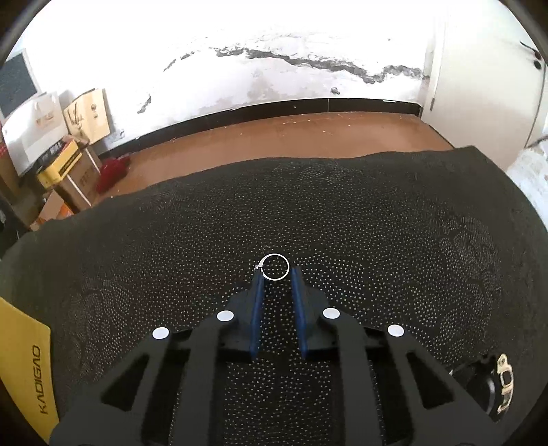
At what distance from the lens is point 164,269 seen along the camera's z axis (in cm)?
13.8

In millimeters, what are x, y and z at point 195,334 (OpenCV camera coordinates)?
(-30, 41, 66)

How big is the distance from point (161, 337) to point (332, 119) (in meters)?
1.389

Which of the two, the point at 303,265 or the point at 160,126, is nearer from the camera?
the point at 303,265

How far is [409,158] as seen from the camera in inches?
7.89

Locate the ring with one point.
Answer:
[274,267]

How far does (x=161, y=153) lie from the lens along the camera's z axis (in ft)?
3.694

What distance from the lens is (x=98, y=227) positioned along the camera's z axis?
0.172m

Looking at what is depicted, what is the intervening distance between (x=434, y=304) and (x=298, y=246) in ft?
0.353

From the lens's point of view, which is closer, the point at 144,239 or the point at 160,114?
the point at 144,239

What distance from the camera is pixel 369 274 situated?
0.410ft

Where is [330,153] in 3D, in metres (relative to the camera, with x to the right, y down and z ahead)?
(0.267, -0.333, 0.962)

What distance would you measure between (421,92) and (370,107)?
1.667 feet

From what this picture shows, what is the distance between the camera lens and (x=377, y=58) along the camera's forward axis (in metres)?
0.948

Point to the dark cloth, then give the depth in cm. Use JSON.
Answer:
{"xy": [376, 223], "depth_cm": 14.9}

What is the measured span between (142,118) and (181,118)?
282mm

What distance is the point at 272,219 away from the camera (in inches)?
6.28

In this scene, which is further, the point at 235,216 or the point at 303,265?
the point at 235,216

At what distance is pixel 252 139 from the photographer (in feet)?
3.562
